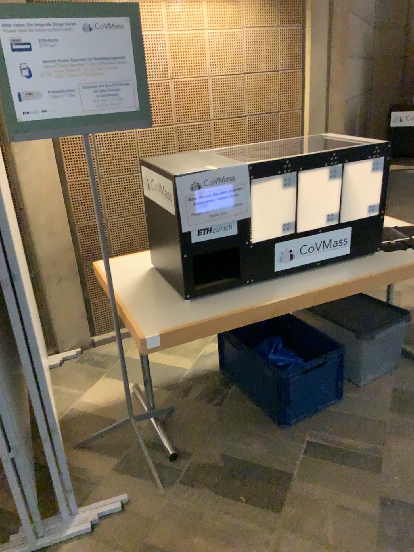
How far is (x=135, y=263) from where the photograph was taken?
2285 millimetres

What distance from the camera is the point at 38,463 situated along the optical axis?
2.02 metres

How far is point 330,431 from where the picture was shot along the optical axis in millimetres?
2166

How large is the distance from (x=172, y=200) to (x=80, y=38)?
614 mm

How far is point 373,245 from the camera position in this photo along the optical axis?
2.20 meters

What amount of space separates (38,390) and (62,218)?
1321mm

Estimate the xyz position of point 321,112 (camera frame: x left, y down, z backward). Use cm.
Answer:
(-82, -112, -325)

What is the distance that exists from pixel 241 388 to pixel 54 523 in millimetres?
1092

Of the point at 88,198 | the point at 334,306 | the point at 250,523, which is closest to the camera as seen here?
the point at 250,523

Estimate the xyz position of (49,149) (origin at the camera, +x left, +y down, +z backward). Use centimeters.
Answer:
(84, -65, -248)

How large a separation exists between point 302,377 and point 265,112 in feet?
5.82

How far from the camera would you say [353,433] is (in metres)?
2.14

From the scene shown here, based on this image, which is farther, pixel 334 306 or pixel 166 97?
pixel 166 97

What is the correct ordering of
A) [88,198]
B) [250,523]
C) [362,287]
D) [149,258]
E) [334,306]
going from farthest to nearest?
1. [88,198]
2. [334,306]
3. [149,258]
4. [362,287]
5. [250,523]

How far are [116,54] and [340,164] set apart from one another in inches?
39.1

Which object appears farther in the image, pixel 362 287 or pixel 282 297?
pixel 362 287

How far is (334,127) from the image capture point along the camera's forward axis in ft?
15.7

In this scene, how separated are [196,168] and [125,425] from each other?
1.26 meters

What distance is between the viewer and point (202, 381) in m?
2.59

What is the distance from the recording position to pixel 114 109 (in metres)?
1.63

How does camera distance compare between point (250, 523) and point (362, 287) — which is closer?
point (250, 523)

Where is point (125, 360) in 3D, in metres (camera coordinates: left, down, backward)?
(0.45, 0.50, -2.55)

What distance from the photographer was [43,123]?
1538mm
